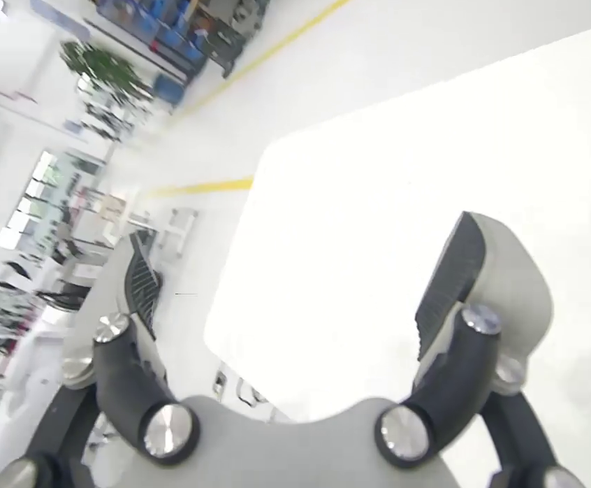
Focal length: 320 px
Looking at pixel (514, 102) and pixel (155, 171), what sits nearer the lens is pixel (514, 102).
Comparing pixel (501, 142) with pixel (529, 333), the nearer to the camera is pixel (529, 333).
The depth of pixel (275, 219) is 74 centimetres.
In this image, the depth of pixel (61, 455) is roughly 7 centimetres.
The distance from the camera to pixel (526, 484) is 7 centimetres.
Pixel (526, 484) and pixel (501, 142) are 44 centimetres apart.
